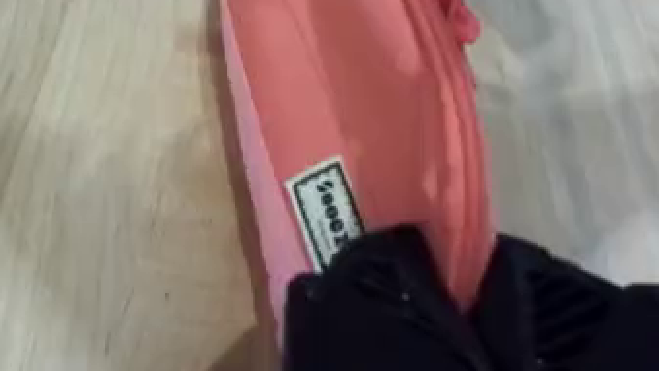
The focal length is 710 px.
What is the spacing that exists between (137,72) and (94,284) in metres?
0.095

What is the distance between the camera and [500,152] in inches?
13.38

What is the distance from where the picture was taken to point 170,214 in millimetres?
250

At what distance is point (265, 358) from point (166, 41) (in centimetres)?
14.1

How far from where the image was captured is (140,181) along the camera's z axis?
253 millimetres

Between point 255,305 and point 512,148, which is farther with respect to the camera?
point 512,148

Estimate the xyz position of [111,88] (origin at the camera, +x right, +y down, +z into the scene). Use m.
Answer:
(-0.085, -0.038, 0.271)

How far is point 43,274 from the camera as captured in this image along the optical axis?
0.720 feet

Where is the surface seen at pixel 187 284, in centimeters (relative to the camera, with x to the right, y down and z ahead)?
(-4.9, 3.4, 23.8)

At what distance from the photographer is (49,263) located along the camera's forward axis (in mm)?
223

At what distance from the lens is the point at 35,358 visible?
205 mm

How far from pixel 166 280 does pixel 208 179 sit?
0.046 metres

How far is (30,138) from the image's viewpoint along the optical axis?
244 millimetres

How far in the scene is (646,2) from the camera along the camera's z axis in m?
0.475

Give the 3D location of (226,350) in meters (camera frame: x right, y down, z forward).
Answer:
(-0.034, 0.055, 0.231)

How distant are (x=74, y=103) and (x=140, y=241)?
62 millimetres

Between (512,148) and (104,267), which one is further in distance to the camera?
(512,148)

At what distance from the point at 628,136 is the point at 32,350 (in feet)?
1.027

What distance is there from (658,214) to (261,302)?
0.216 meters

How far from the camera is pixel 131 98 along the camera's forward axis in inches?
10.68
